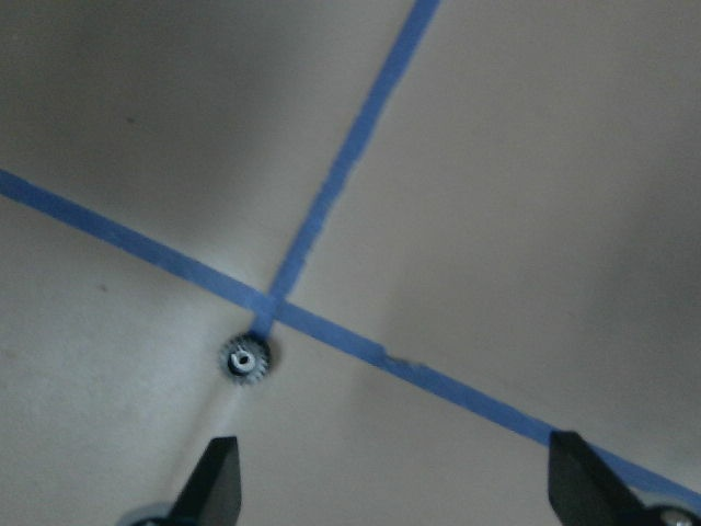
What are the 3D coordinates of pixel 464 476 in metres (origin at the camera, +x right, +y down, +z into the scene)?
(0.051, 0.097, 0.233)

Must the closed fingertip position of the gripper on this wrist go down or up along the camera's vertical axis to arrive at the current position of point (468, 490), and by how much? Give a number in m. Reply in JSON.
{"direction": "down", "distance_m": 0.046}

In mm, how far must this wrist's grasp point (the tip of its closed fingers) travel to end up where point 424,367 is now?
73

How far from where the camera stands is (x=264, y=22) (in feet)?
0.728

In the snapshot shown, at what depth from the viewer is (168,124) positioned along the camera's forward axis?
0.224m

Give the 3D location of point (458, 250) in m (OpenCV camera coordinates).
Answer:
(0.047, -0.006, 0.227)

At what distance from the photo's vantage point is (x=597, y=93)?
0.224 m

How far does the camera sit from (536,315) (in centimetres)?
22.9

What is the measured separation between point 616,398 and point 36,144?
0.283 metres

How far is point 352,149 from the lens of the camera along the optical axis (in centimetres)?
22.5

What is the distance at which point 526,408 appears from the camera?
9.10 inches

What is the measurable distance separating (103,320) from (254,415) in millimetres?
80

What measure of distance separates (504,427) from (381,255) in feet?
0.316

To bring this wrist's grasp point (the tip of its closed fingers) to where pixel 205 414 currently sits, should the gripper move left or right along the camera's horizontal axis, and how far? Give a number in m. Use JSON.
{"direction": "left", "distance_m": 0.078}

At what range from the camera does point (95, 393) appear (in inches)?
9.05

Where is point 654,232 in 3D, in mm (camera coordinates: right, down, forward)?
(135, -13, 227)

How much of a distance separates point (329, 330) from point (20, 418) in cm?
14.6

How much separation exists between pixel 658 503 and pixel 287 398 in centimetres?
17.8

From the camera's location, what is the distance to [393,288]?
0.228 m

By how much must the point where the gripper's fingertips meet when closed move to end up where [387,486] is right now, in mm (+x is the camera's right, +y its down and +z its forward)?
(4, 44, 72)

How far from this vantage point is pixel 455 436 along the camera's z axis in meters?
0.232

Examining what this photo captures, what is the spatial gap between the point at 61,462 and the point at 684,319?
29.0 centimetres
